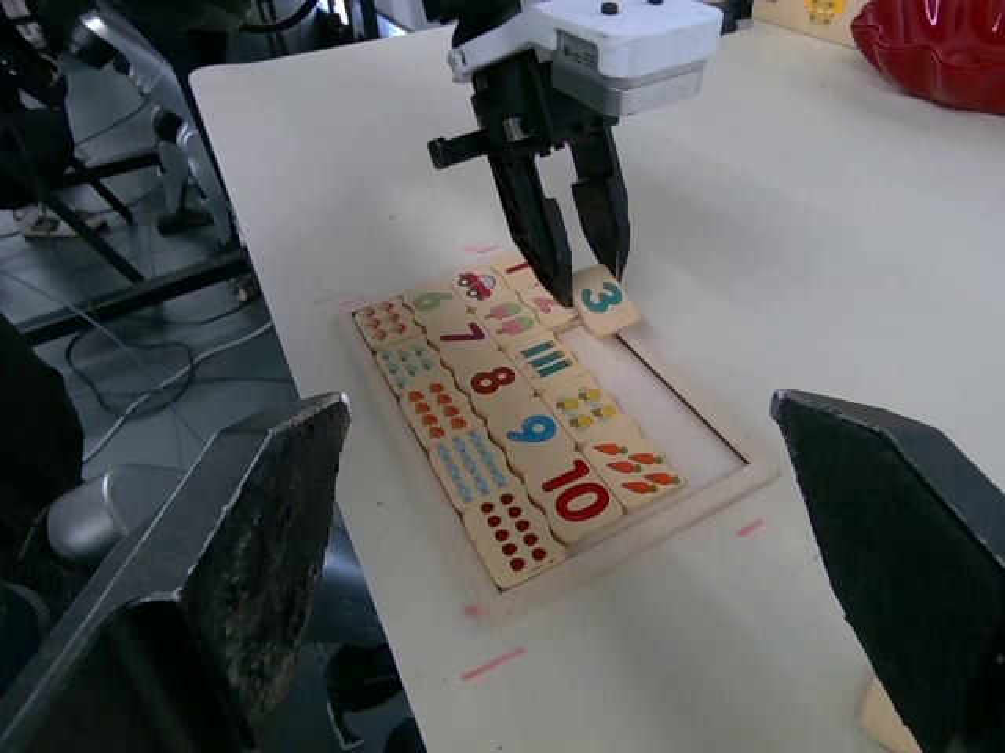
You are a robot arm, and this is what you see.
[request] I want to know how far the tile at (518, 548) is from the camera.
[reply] Roughly 225mm.
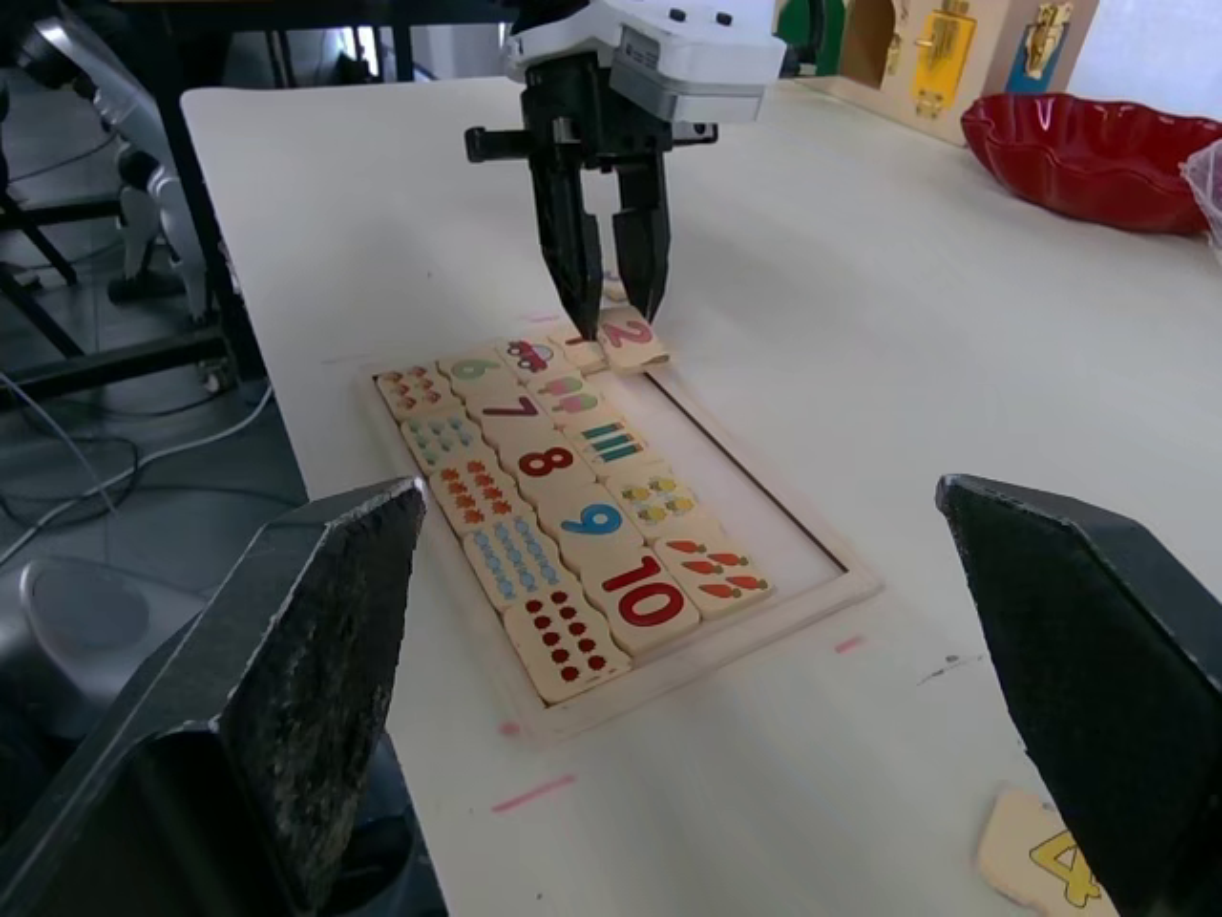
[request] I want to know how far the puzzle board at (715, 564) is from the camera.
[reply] Roughly 249mm.
